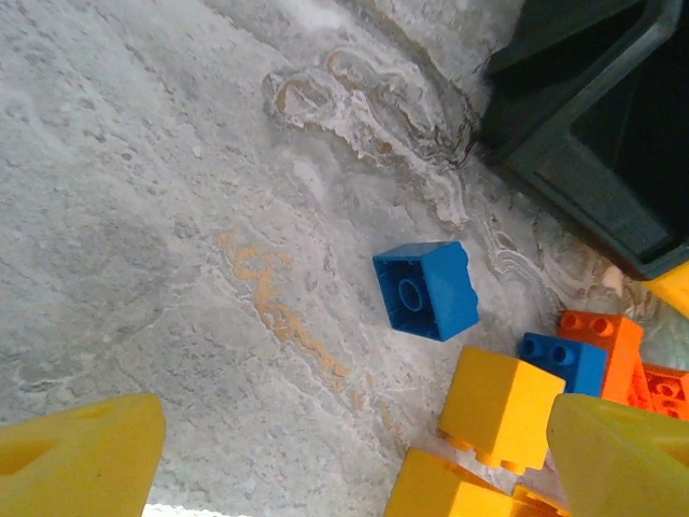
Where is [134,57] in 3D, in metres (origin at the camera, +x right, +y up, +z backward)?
(-0.066, 0.062, -0.128)

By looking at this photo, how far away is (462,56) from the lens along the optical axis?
7.56 inches

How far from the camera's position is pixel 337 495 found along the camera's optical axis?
163 mm

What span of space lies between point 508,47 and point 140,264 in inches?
6.88

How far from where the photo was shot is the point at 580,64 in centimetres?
14.7

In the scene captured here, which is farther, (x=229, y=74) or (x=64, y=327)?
(x=229, y=74)

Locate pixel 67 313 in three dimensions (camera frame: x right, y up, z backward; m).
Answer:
(-0.081, -0.016, -0.120)

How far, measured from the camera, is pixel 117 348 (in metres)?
0.127

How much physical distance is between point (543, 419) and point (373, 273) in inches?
3.64

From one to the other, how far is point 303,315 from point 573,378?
0.123 m

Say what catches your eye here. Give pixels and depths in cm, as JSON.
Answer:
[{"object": "lone blue lego", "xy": [426, 289], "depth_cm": 15.3}, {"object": "yellow lego", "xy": [501, 407], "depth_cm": 16.4}]

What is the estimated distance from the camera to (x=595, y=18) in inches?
5.49

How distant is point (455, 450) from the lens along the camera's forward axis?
7.54 inches

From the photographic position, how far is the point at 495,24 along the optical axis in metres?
0.202

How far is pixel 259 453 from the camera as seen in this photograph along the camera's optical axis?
0.148m

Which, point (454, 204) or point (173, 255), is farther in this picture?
point (454, 204)

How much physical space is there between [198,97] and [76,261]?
0.208 feet

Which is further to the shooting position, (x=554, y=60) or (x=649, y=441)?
(x=554, y=60)
